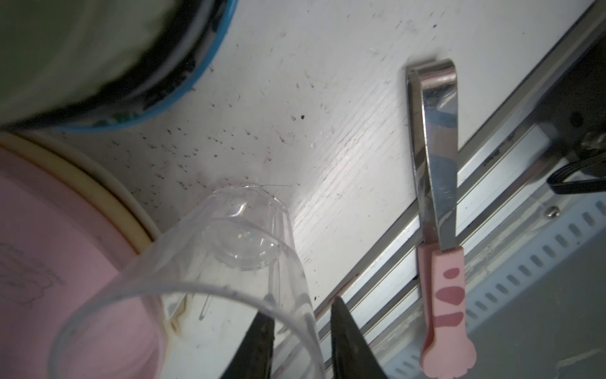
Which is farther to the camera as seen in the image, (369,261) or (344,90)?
(369,261)

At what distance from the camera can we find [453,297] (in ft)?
0.502

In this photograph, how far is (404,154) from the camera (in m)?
0.140

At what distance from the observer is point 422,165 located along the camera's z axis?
13.2 centimetres

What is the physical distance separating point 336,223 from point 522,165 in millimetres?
131

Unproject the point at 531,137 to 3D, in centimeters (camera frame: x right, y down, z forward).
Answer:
(15.0, -2.9, 13.9)

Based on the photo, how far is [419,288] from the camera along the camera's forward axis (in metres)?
0.180

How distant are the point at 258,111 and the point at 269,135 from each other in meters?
0.014

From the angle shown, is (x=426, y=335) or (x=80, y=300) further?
(x=426, y=335)

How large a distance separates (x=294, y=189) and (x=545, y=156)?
0.562 feet

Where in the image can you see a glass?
(242, 242)

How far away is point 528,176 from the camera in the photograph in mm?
149

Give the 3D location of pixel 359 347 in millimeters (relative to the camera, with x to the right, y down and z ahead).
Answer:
(18, 47, 66)

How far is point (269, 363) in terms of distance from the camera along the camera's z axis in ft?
0.271

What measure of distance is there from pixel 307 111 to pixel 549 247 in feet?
0.709

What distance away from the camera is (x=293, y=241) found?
0.502 ft

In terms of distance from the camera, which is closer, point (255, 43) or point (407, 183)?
point (255, 43)

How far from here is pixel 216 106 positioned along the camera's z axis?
123mm
